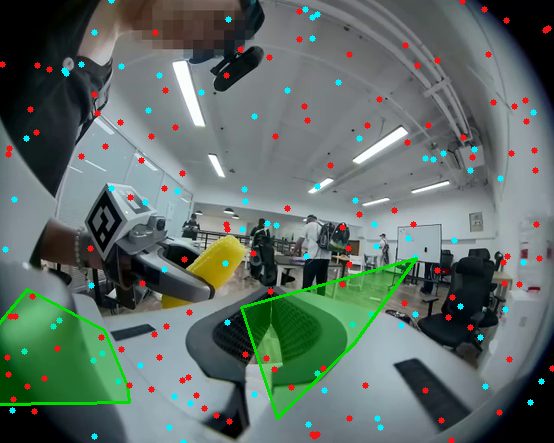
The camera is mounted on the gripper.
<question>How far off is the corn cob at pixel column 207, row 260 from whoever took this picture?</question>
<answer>0.14m</answer>
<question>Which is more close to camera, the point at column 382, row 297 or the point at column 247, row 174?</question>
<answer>the point at column 382, row 297</answer>
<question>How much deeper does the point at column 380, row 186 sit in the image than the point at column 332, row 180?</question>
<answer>0.65m</answer>
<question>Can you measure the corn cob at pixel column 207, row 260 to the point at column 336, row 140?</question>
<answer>3.55m</answer>
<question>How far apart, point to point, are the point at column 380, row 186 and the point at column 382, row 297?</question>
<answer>3.61m</answer>
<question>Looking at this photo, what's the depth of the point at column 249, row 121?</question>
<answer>2.55m</answer>
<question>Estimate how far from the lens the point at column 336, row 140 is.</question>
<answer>2.66m</answer>
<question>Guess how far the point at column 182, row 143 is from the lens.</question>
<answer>2.94m</answer>
